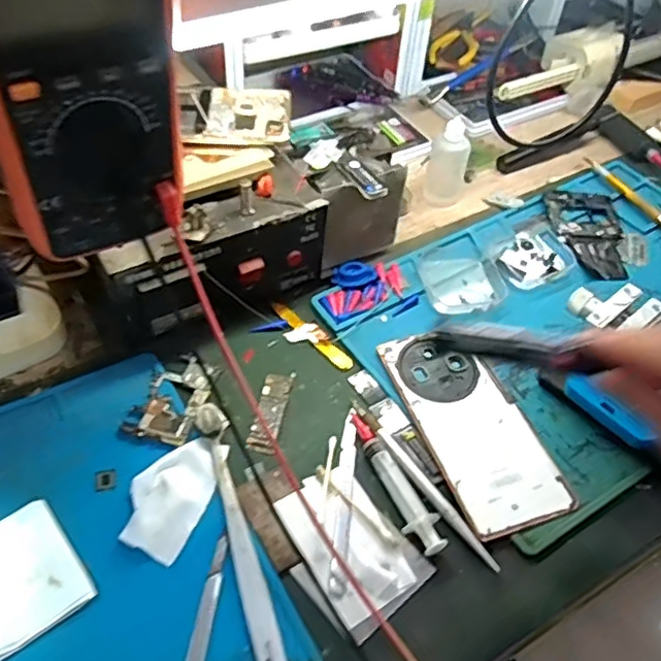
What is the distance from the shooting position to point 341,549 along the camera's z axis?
38.4 centimetres

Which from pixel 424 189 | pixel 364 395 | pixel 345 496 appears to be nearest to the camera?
pixel 345 496

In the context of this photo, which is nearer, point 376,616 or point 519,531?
point 376,616

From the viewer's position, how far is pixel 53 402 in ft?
1.443

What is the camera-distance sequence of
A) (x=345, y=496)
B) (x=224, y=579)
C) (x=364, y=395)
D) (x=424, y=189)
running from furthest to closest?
(x=424, y=189) → (x=364, y=395) → (x=345, y=496) → (x=224, y=579)

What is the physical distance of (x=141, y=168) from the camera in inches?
12.91

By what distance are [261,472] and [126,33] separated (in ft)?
0.886

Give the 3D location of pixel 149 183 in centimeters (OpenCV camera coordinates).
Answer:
(-9.7, -7.8, 33.7)

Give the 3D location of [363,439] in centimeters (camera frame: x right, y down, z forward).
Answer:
(2.2, 7.4, 43.6)

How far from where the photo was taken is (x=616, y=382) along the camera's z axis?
0.306m

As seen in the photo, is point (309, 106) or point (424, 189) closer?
point (424, 189)

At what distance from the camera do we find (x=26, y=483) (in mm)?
397

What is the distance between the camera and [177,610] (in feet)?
1.176

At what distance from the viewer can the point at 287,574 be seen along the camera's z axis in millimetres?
375

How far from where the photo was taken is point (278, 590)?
36.7cm

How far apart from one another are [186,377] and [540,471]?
0.830 ft

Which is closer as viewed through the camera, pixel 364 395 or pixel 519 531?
pixel 519 531

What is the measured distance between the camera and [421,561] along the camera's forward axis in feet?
1.266

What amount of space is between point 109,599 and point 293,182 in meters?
0.308

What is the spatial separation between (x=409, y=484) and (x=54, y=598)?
8.64 inches

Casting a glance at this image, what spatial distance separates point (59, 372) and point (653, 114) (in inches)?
26.31

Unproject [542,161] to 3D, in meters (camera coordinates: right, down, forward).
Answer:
(0.218, -0.174, 0.672)

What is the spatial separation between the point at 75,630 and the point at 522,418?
311 millimetres
